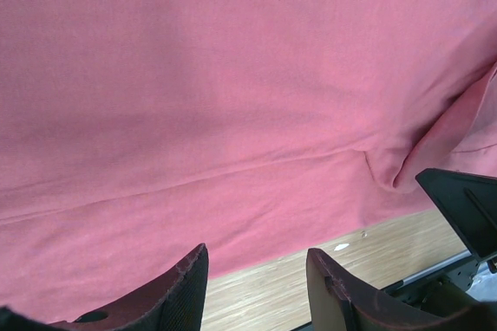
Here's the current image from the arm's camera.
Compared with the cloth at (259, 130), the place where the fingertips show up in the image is lower.
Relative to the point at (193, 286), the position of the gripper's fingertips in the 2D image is higher.
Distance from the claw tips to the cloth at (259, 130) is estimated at 114 mm.
